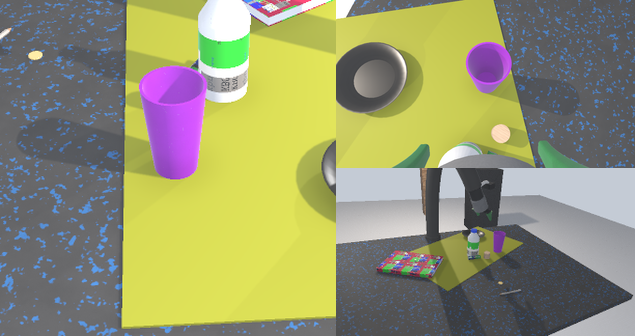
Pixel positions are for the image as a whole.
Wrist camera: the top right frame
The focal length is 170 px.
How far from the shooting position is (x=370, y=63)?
36.0 cm

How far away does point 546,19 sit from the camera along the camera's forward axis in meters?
0.408

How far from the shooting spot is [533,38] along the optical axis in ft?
1.290

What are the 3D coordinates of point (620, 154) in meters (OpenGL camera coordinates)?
(0.262, -0.136, -0.334)

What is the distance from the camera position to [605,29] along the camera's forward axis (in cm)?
40.5

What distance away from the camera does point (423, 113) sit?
1.117 ft

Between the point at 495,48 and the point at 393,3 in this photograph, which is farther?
the point at 393,3

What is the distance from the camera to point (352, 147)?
0.321m

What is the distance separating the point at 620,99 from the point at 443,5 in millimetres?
443

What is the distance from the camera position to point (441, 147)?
12.80 inches

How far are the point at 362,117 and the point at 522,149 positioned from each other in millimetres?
315

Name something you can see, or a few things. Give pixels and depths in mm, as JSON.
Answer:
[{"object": "cup", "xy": [488, 66], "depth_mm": 336}, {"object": "bottle", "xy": [460, 152], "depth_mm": 219}, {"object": "plate", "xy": [370, 77], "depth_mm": 352}, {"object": "cylinder", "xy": [500, 133], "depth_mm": 306}]

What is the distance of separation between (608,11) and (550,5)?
14.2cm

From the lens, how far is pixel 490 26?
395 millimetres

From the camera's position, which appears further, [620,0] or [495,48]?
[620,0]

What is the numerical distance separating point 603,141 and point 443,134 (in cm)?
31.5

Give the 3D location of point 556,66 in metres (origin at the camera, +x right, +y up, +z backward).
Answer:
(0.156, 0.039, -0.378)

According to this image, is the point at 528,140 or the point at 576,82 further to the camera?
the point at 576,82
